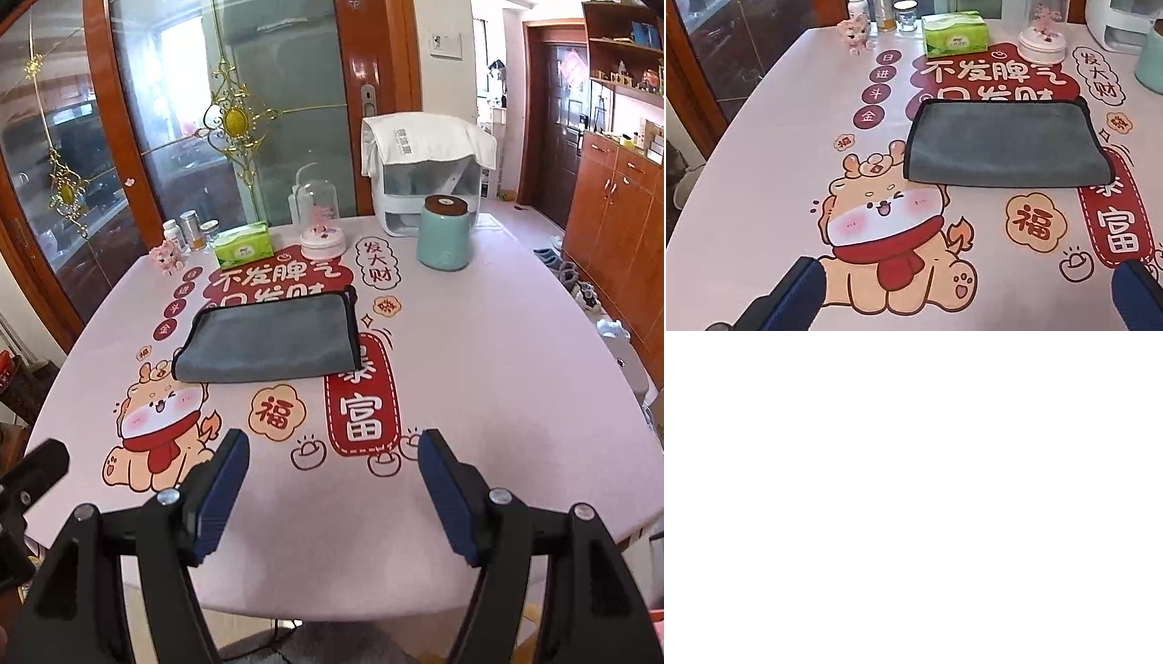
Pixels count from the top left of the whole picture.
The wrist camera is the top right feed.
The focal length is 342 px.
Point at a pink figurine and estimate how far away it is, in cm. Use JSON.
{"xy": [855, 35], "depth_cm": 69.7}
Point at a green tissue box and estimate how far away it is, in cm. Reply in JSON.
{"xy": [952, 33], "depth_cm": 66.6}
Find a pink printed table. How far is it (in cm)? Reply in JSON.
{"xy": [757, 186], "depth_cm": 47.0}
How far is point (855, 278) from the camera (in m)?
0.377
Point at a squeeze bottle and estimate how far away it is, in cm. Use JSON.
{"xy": [1014, 2], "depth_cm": 73.5}
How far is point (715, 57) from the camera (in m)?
0.978
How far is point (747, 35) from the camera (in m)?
0.926
